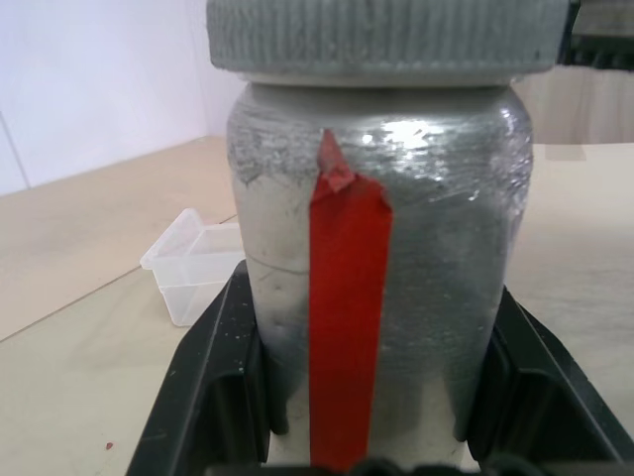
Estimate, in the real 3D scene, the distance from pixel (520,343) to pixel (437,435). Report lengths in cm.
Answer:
2.1 centimeters
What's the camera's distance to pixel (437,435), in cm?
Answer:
6.7 centimeters
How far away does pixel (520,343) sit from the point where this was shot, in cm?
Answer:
6.3 centimeters
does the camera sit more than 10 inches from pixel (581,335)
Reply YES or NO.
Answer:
NO
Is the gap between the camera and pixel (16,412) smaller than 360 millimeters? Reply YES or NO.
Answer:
YES
